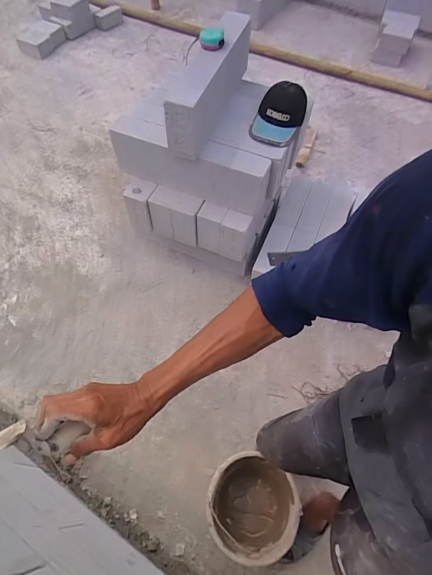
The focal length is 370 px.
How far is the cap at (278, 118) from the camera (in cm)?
129.6
